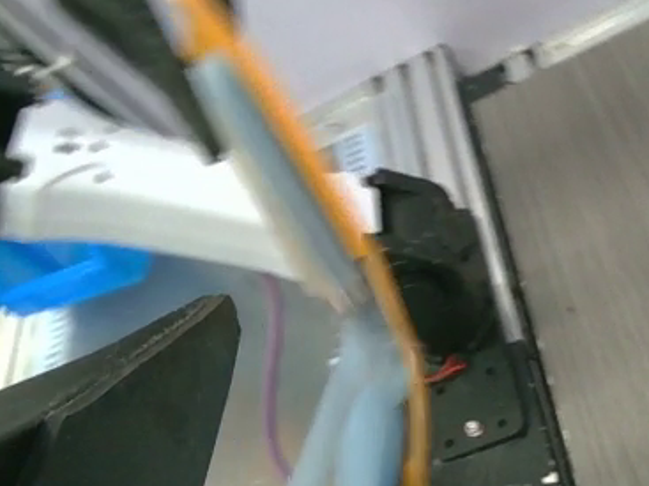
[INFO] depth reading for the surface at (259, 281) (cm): 72.5
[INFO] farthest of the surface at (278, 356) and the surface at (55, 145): surface at (278, 356)
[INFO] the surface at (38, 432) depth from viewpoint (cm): 8.9
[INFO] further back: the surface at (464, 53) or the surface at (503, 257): surface at (464, 53)
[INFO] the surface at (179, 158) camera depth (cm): 43.1
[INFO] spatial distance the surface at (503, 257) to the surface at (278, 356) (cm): 21.0
